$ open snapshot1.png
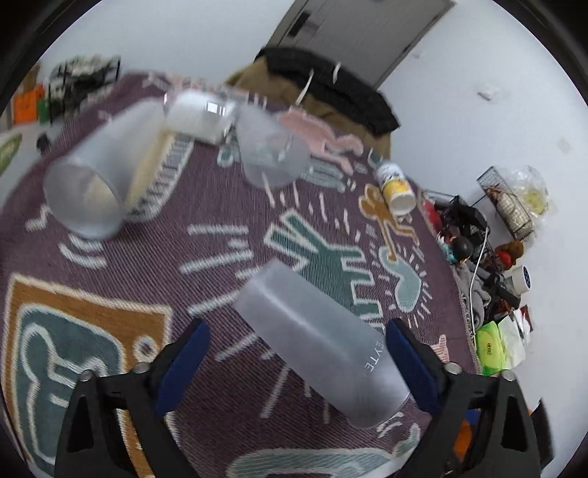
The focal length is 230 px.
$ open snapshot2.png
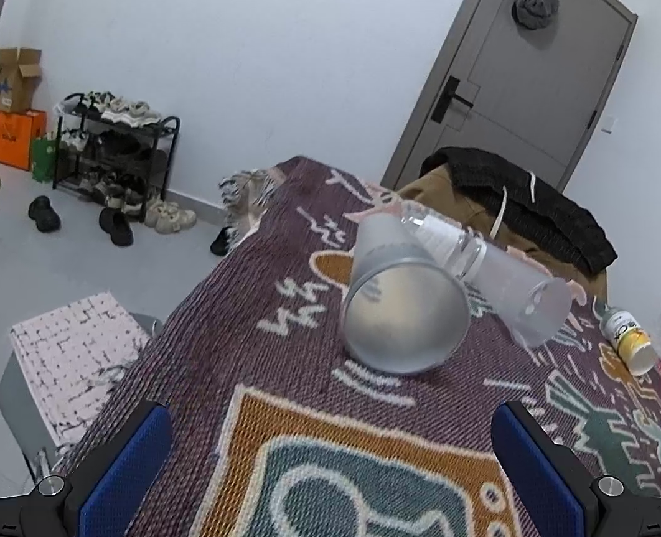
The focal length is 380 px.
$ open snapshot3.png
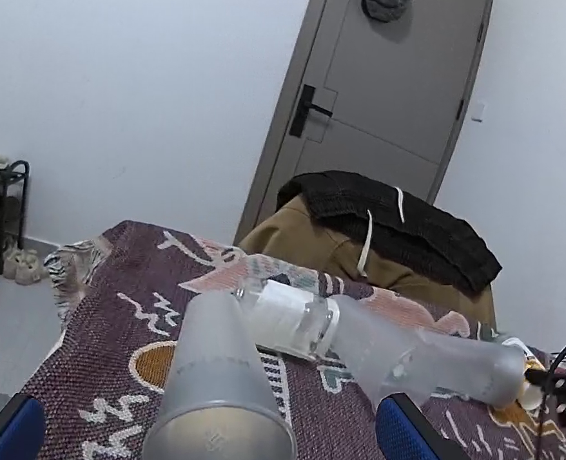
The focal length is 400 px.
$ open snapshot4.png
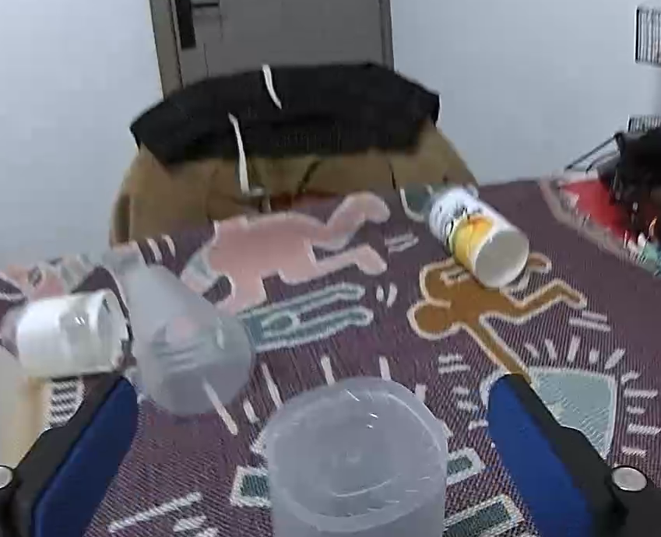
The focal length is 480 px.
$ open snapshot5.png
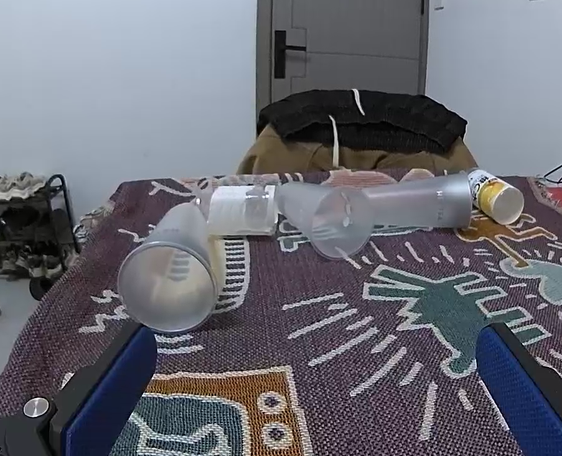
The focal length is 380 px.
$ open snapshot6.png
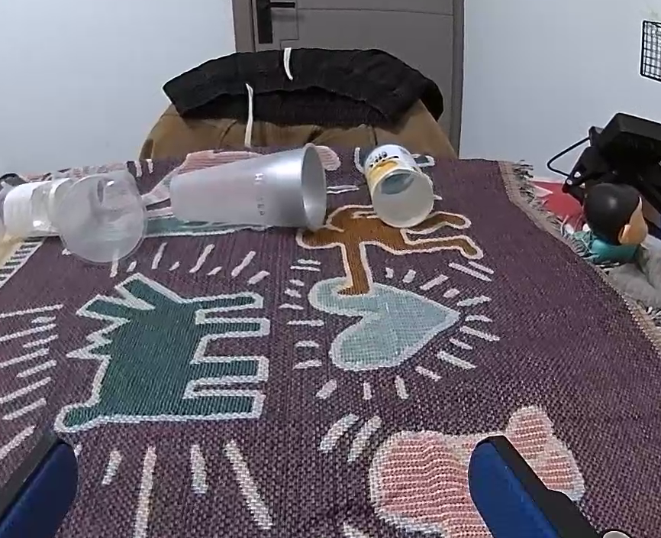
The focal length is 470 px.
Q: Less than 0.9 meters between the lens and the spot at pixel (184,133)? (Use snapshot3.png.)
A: nope
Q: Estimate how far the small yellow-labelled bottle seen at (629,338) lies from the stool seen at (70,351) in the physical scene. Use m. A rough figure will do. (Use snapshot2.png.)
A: approx. 0.89 meters
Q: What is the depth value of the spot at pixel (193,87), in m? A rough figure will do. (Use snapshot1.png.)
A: approx. 0.30 meters
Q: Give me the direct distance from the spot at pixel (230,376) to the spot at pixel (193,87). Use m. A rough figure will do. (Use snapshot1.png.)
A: approx. 0.45 meters
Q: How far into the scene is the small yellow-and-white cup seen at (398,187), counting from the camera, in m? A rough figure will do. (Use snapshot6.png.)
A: approx. 0.46 meters
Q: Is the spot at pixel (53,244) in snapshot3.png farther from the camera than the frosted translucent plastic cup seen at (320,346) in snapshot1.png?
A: yep
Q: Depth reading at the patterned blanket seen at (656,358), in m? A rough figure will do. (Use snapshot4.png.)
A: approx. 0.34 meters
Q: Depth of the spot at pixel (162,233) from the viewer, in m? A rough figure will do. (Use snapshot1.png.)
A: approx. 0.19 meters
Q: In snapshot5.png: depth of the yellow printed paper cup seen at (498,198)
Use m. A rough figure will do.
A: approx. 0.51 meters
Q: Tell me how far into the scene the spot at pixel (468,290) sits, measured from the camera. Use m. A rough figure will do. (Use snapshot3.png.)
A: approx. 0.74 meters
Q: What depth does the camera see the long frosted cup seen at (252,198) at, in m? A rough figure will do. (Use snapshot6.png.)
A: approx. 0.44 meters
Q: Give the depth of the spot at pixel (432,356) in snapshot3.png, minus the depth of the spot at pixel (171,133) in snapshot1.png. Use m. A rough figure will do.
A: 0.09 meters
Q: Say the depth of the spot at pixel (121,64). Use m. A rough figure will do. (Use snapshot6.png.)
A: approx. 1.59 meters
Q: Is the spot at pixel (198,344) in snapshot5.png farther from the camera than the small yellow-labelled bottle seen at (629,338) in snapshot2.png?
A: nope
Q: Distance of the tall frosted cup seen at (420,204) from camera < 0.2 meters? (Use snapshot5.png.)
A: nope
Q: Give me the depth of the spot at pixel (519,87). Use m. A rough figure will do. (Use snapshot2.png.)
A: approx. 1.51 meters
